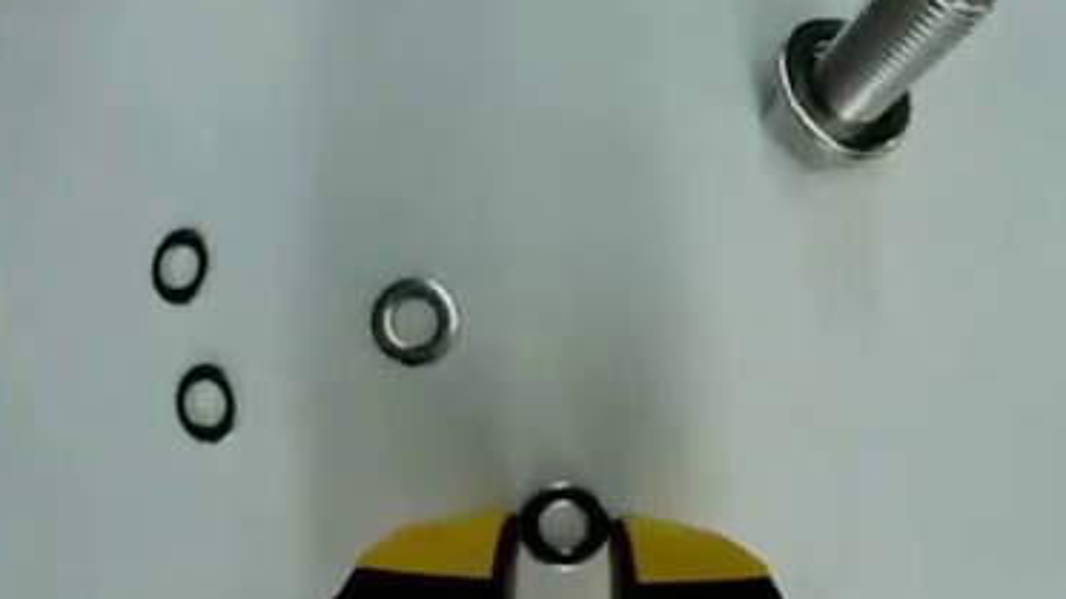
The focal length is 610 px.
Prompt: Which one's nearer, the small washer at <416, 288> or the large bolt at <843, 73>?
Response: The large bolt.

